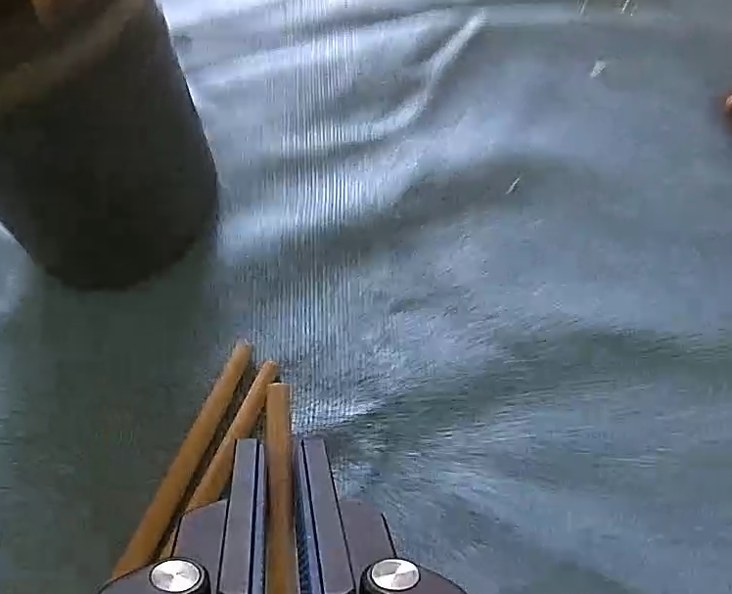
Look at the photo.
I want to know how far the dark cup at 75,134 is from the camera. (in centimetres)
13.2 centimetres
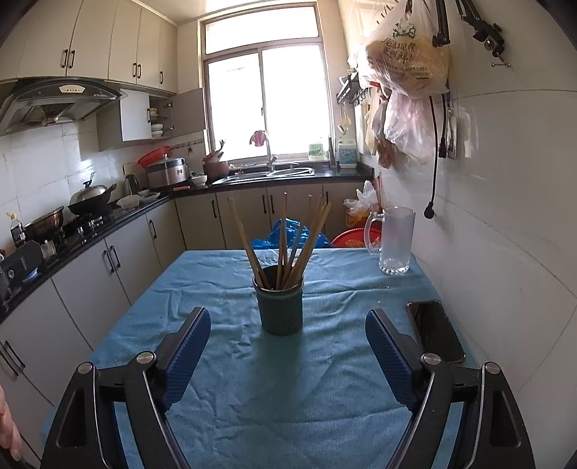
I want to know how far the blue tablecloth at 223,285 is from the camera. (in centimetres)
53.5 centimetres
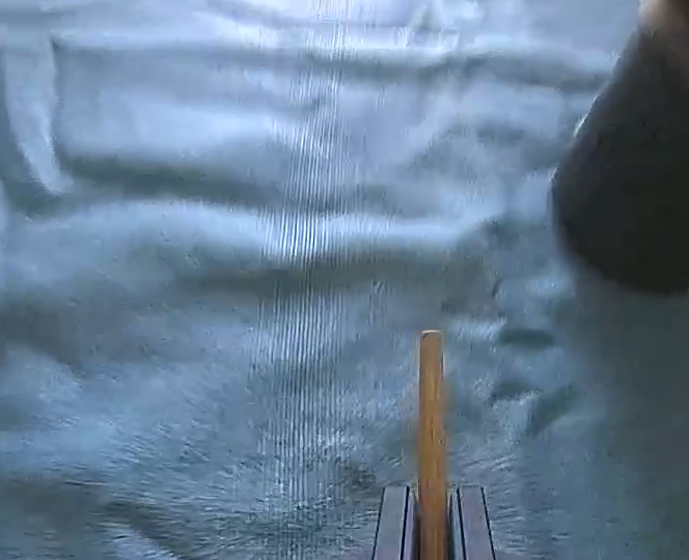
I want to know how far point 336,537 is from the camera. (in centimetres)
15.5 centimetres
